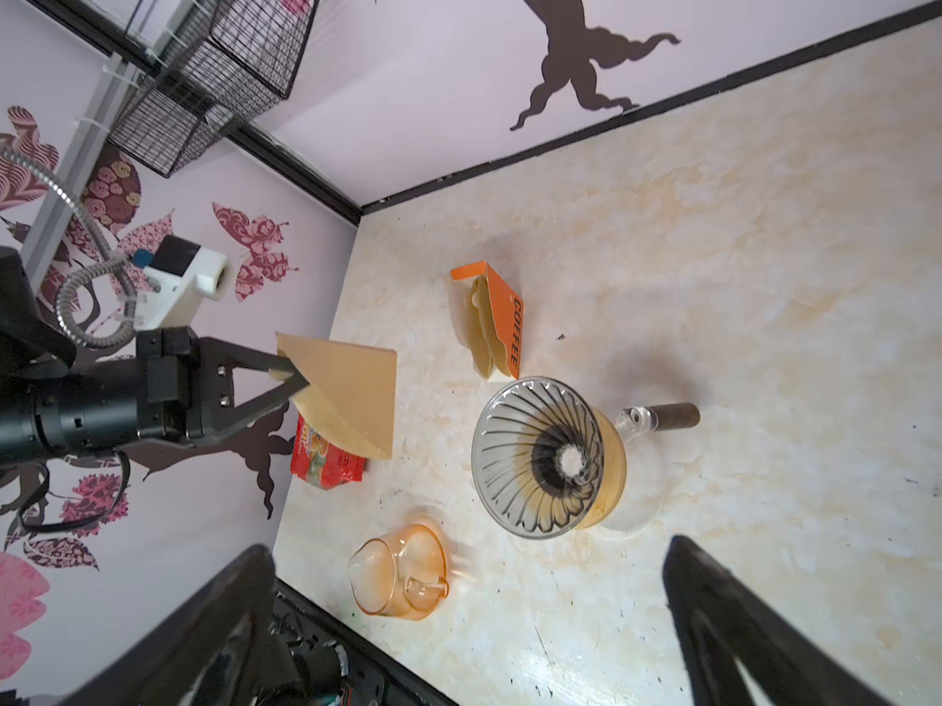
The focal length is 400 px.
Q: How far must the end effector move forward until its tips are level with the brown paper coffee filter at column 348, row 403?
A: 19.2 centimetres
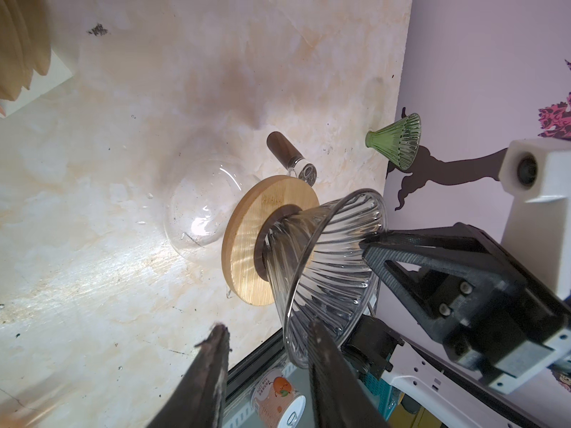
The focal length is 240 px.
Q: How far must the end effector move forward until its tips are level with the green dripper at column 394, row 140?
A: 36.8 centimetres
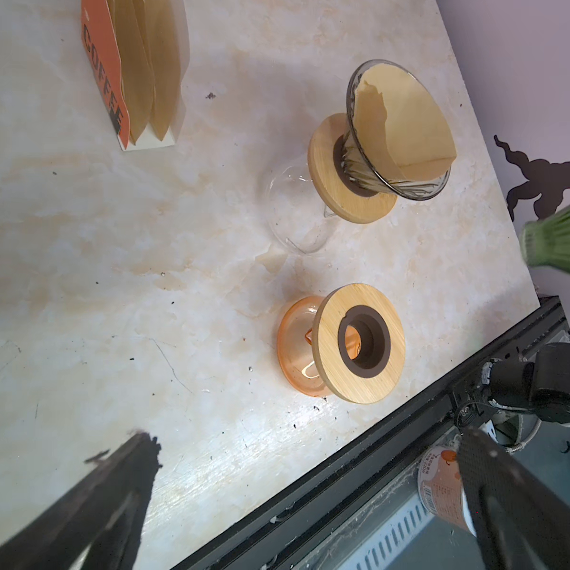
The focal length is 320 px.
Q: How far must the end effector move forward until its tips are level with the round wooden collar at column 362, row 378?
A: 14.8 centimetres
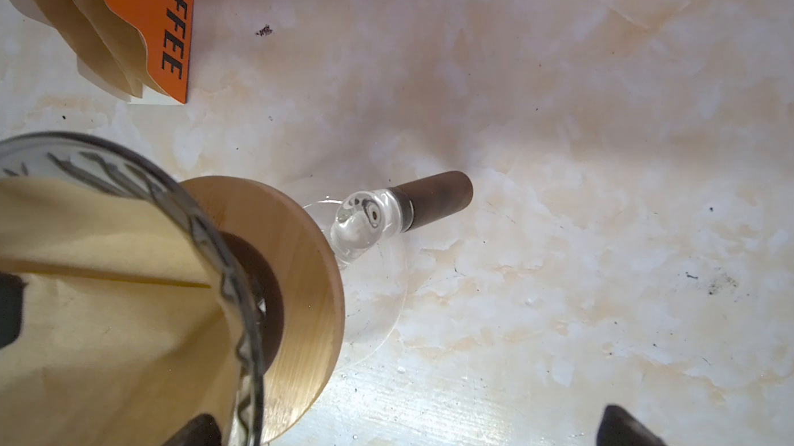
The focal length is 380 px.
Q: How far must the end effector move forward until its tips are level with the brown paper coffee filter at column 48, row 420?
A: 1.4 centimetres
